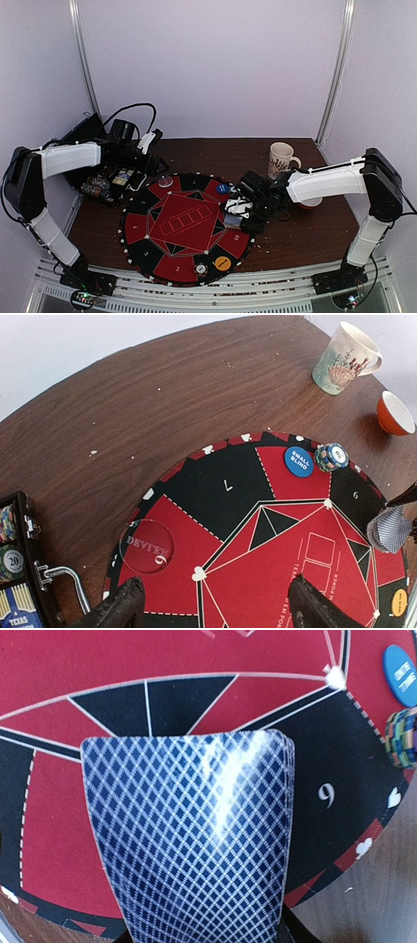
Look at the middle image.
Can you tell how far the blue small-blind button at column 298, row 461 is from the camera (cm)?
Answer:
30.0 cm
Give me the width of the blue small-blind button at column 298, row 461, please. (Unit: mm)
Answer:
50 mm
